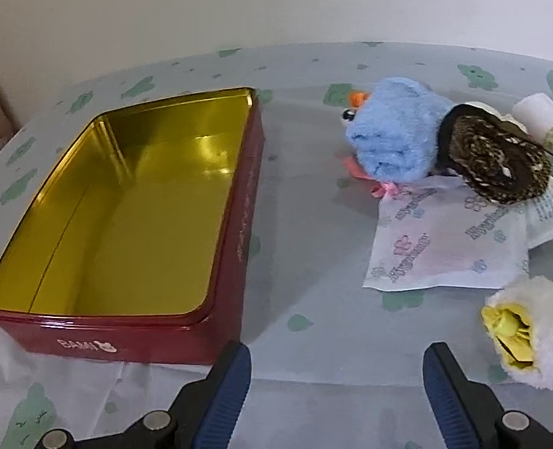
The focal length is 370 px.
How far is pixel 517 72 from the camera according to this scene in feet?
1.252

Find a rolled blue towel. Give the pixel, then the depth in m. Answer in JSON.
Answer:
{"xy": [394, 130], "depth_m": 0.203}

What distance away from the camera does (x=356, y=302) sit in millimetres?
210

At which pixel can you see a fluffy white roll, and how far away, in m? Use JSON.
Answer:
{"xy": [547, 329], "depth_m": 0.131}

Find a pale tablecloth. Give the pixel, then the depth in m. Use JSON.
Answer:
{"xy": [342, 434], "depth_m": 0.157}

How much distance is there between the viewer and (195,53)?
53.9cm

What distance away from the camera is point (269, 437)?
16.3 centimetres

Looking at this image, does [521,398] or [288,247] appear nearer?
[521,398]

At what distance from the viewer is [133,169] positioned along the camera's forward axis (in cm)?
35.5

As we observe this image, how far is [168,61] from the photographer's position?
548 millimetres

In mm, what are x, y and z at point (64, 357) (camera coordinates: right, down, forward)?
(-149, 86, 212)

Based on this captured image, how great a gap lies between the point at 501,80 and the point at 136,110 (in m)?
0.419

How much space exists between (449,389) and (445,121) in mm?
172

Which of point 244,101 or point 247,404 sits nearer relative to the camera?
point 247,404

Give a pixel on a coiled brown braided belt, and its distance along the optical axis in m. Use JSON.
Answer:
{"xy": [498, 161], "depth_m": 0.187}

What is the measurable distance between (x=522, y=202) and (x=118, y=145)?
0.371 metres

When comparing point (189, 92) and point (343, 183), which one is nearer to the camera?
point (343, 183)

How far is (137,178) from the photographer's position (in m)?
0.345

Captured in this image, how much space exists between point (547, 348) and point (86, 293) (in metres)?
0.300

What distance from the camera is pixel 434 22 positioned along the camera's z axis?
1.366 feet

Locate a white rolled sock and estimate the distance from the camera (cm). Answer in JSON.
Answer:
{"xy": [552, 125], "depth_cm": 26.8}

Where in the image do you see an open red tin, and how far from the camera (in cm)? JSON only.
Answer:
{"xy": [234, 218], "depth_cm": 21.6}

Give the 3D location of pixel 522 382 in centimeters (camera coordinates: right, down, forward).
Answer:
(12.6, 8.3, 14.9)
